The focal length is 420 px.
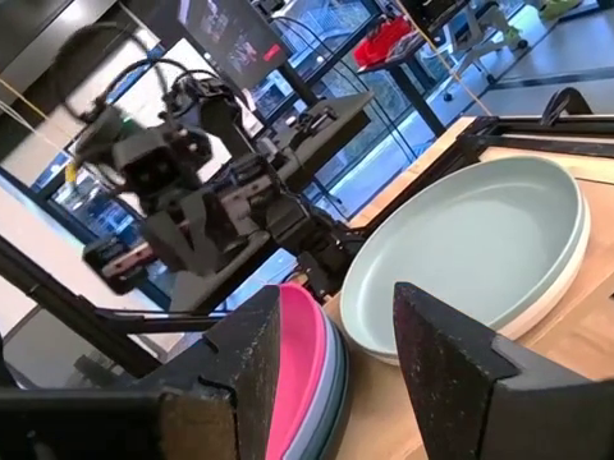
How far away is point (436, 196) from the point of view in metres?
0.375

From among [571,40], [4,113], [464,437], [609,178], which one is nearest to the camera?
[464,437]

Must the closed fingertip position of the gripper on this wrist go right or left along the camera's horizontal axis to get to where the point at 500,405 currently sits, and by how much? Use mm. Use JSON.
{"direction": "right", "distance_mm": 19}

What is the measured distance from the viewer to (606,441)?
0.041 meters

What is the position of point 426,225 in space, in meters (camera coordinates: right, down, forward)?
(0.105, -0.004, 0.368)

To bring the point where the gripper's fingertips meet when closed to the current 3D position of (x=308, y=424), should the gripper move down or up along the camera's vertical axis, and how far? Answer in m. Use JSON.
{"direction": "down", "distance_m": 0.092}

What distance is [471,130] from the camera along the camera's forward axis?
2.565ft

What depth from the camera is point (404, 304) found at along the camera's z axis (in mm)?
94

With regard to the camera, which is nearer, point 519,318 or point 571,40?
point 519,318

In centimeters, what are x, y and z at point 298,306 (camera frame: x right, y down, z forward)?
(-0.7, 6.1, 33.4)

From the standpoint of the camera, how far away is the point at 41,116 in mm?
3253

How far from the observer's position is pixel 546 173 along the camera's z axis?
285 millimetres

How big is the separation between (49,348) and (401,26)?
9.046 feet

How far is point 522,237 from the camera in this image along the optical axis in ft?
0.920

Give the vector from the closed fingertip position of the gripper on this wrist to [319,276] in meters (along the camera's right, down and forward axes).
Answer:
(0.013, 0.064, 0.625)

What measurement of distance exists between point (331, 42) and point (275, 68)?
2.672 metres

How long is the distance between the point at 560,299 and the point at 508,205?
0.307 ft

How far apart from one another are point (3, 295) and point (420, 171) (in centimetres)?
288.3

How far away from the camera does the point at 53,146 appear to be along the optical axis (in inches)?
130.78

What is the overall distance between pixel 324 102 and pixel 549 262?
43.37 inches

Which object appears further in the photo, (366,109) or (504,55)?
(504,55)

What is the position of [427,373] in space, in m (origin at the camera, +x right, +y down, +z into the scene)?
(0.024, 0.029, 0.083)

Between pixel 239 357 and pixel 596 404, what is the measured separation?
0.154ft

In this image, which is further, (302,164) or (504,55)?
(504,55)

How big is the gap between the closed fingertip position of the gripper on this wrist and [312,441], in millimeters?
161

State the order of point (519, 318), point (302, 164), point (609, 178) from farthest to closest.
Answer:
point (302, 164)
point (609, 178)
point (519, 318)

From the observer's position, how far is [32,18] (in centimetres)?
301.5
